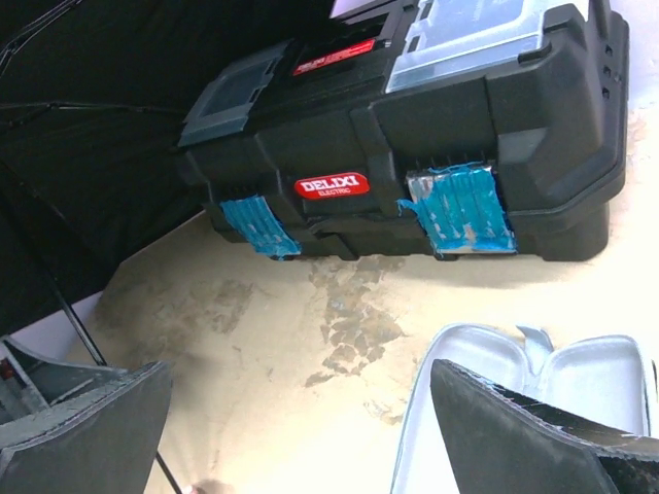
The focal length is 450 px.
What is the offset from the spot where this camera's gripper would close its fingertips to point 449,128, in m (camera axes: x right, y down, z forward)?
(0.093, -0.120, 0.169)

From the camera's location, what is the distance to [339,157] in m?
0.378

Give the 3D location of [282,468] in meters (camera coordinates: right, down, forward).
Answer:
(-0.045, 0.214, 0.425)

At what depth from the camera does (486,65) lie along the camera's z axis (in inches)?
11.24

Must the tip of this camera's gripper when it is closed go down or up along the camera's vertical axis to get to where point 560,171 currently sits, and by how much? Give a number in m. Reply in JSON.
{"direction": "up", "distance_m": 0.088}

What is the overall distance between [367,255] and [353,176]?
0.159 meters

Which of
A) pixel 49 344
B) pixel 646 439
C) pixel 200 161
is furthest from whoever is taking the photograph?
pixel 49 344

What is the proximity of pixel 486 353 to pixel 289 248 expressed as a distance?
0.226 metres

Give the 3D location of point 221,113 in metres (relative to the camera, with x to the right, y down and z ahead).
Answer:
(-0.112, -0.139, 0.461)

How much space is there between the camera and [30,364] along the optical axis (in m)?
0.387

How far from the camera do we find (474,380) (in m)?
0.116

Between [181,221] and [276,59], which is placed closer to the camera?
[276,59]

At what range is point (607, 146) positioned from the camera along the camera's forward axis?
0.306m

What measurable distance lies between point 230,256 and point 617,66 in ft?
1.683

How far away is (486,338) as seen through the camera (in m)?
0.375

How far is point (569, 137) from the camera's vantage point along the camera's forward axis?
290 millimetres

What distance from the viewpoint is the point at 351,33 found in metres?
0.418

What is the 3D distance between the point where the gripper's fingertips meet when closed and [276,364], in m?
0.375

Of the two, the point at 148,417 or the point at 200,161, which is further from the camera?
the point at 200,161

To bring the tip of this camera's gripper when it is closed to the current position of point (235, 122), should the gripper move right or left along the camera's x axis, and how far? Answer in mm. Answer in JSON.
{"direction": "left", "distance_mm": 82}

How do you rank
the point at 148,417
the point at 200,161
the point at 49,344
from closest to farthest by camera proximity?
the point at 148,417 < the point at 200,161 < the point at 49,344

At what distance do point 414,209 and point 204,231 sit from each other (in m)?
0.483

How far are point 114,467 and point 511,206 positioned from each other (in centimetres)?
29.9

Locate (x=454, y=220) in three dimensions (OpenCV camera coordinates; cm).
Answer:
(9.7, -2.0, 35.5)

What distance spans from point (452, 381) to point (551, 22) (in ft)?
0.821

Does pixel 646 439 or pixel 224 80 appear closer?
pixel 646 439

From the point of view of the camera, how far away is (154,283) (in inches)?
29.10
